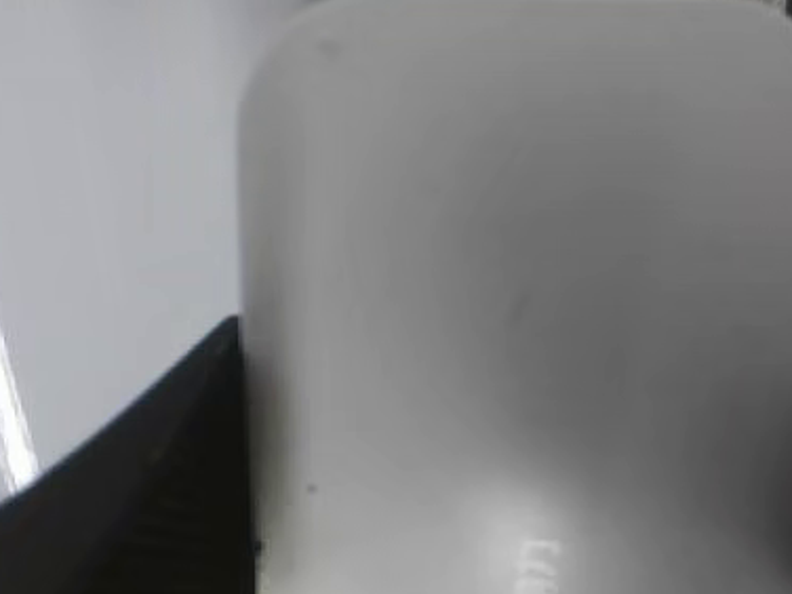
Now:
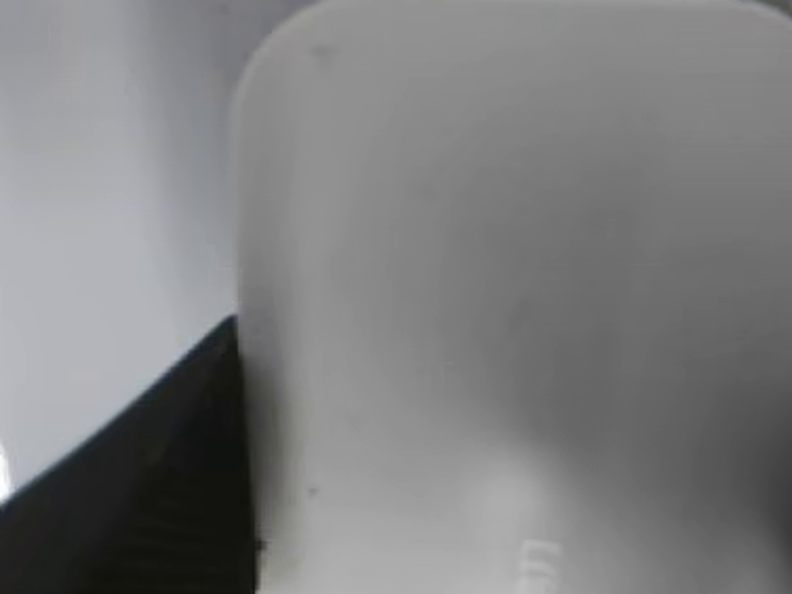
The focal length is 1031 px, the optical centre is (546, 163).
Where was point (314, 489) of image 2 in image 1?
moved
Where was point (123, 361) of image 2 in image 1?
[180, 171]
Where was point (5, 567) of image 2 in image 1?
on the gripper
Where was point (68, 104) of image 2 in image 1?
out of view
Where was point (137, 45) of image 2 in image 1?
out of view
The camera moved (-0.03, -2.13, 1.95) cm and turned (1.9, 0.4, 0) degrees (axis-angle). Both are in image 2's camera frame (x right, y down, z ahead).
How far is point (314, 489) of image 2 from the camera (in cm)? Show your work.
In image 1: it moved, so can't triangulate
Estimated depth ≈ 10.3 cm
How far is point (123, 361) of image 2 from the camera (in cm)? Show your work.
In image 1: (180, 171)
Lens distortion: small
Corrected for the turn = (180, 171) rotated by (-1.9, -0.4, 0) degrees = (172, 205)
Disparity in y = 205 − 361 = -156 px
Pixels from centre = 205 − 163 = 42 px
Depth = (focal length × move down − pixels from centre × move ahead) / disparity = (1031 × (-2.13) − 42 × 1.95) / (-156) = (-2196.03 − 81.9) / (-156) = -2277.93 / (-156) = 14.6 cm
